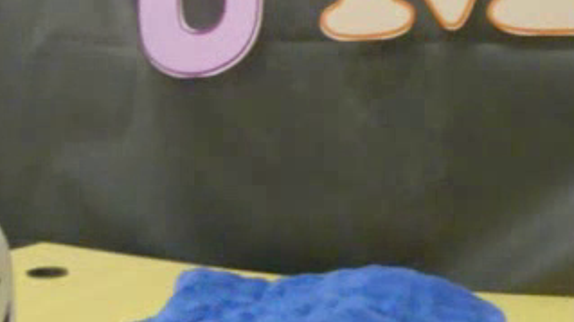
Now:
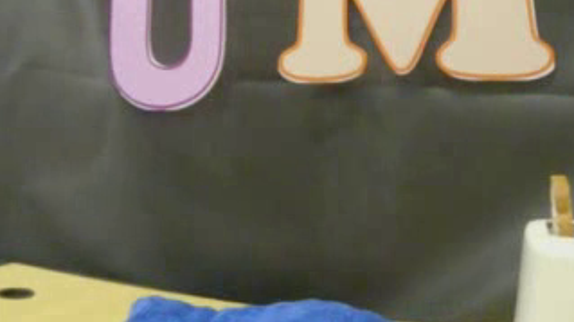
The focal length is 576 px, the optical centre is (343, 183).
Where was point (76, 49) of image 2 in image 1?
[103, 18]
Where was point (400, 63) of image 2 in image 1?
[450, 19]
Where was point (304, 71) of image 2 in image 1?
[349, 28]
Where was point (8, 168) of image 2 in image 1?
[35, 143]
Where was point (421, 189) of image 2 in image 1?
[476, 151]
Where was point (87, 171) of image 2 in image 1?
[119, 143]
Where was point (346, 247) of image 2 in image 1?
[398, 213]
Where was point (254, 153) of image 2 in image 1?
[298, 118]
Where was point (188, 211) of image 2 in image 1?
[228, 180]
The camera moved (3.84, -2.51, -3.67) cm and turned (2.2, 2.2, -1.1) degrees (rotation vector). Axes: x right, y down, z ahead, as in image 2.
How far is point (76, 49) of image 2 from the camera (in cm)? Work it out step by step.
Same point in image 1: (103, 18)
Lens distortion: too large to triangulate
Depth ~ 95.3 cm
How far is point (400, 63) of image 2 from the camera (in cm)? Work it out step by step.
Same point in image 1: (450, 19)
Lens distortion: too large to triangulate
Depth ~ 76.7 cm
